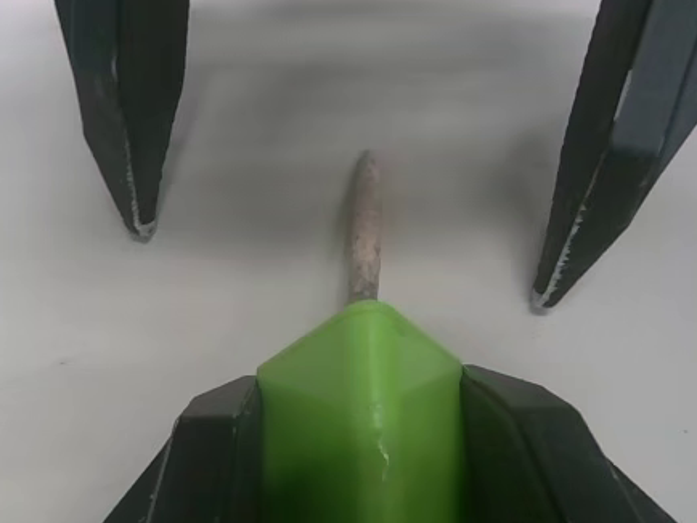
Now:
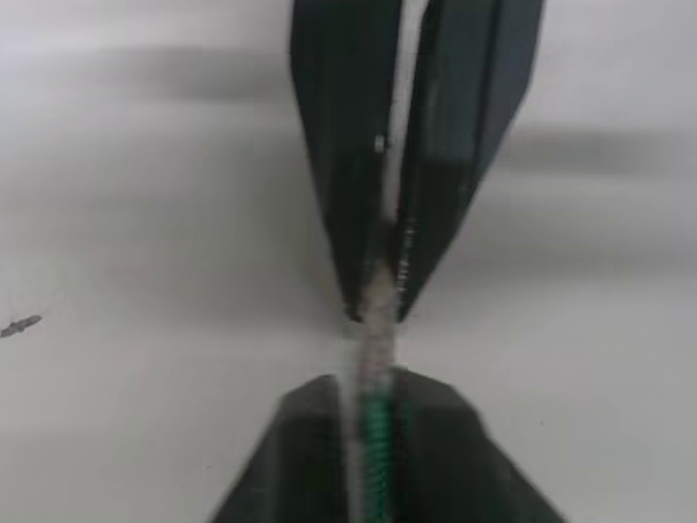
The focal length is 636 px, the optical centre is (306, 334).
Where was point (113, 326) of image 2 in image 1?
[60, 431]
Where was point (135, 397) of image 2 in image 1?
[85, 519]
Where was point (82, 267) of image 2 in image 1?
[26, 357]
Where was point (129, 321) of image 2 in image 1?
[77, 425]
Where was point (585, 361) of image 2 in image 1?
hidden
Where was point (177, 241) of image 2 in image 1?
[129, 324]
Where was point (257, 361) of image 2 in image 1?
hidden
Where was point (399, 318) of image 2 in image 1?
moved
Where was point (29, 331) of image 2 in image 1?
out of view
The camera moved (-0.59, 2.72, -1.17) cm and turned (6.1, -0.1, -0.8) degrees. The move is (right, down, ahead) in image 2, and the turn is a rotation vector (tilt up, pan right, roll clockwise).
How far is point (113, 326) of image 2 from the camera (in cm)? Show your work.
In image 1: (60, 431)
Lens distortion: small
Without the rotation = (60, 431) rotated by (-6.1, 0.1, 0.8) degrees = (54, 498)
Shift in y = 498 - 326 = 172 px
Pixels from centre = 498 - 334 = 164 px
Depth = (focal length · move down - pixels from centre · move ahead) / shift = (636 · 2.72 - 164 · (-1.17)) / 172 = (1729.92 - (-191.88)) / 172 = 1921.8 / 172 = 11.2 cm
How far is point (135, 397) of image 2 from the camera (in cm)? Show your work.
In image 1: (85, 519)
Lens distortion: small
Without the rotation = (85, 519) rotated by (-6.1, 0.1, 0.8) degrees = (75, 592)
Shift in y = 592 - 397 = 195 px
Pixels from centre = 592 - 334 = 258 px
Depth = (focal length · move down - pixels from centre · move ahead) / shift = (636 · 2.72 - 258 · (-1.17)) / 195 = (1729.92 - (-301.86)) / 195 = 2031.78 / 195 = 10.4 cm
